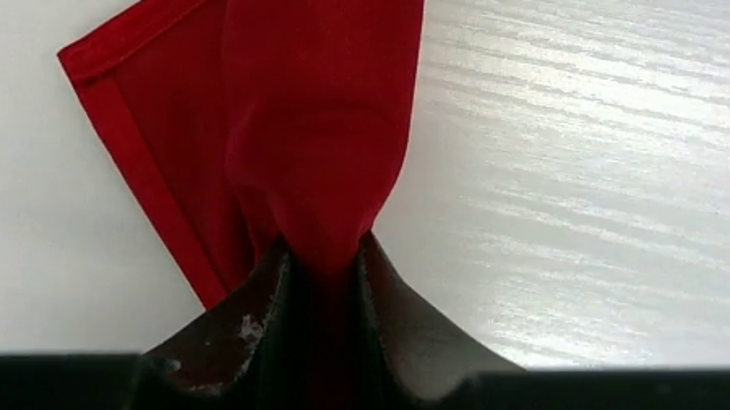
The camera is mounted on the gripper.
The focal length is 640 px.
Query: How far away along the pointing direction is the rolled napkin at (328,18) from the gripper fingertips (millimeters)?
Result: ~22 millimeters
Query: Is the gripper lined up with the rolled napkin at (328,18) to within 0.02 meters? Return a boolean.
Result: false
